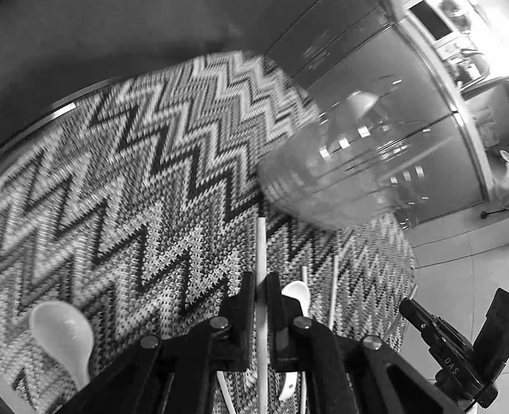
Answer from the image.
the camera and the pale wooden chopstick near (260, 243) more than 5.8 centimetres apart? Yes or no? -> Yes.
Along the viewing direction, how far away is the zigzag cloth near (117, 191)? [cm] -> Around 16.2 centimetres.
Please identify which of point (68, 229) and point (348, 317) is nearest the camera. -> Point (68, 229).
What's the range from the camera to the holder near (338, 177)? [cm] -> Around 17.9 centimetres.
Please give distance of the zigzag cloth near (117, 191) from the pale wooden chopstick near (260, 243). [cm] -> Around 12.6 centimetres.
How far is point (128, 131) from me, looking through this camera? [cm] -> Around 18.1 centimetres.
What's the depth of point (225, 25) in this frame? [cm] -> Around 26.3 centimetres.
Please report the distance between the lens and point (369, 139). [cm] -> Around 14.6 centimetres.
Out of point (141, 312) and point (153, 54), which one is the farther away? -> Point (153, 54).
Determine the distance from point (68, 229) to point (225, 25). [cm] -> Around 33.8 centimetres.
